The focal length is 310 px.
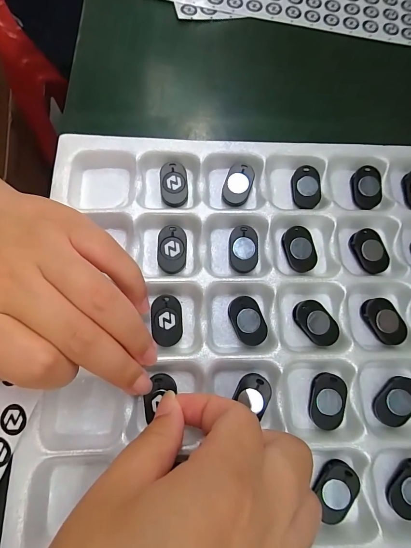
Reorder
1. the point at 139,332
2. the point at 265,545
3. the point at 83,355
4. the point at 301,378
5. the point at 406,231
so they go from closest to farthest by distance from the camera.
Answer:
the point at 265,545 < the point at 83,355 < the point at 139,332 < the point at 301,378 < the point at 406,231

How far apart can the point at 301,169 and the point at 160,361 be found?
15.2 cm

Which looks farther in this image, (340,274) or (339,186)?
(339,186)

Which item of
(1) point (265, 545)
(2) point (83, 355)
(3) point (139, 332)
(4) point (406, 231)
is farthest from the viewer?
(4) point (406, 231)

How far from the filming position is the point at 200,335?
0.584 feet

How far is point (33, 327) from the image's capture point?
5.00 inches

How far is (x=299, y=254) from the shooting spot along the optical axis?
0.19m

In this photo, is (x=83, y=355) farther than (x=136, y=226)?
No

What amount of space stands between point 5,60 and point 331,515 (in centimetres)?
92.5

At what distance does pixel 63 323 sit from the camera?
130 mm

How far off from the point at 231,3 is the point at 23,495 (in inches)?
14.53

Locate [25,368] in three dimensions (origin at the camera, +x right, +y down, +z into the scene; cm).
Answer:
(-7.0, 3.7, 12.1)

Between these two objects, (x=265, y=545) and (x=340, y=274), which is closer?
(x=265, y=545)

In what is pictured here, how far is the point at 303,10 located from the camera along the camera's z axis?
0.26 m

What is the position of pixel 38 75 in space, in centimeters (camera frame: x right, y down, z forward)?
(-36.3, -43.2, 67.5)

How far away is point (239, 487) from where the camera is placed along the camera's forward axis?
10.3cm

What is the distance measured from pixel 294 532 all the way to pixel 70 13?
782 mm

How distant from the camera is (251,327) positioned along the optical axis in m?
0.18

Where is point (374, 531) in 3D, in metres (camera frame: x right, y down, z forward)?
(0.082, 0.125, 0.152)

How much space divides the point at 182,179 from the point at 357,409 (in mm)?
172

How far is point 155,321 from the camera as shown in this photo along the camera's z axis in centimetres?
17.8

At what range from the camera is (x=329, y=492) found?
0.515 feet

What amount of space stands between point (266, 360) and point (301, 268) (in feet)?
0.20
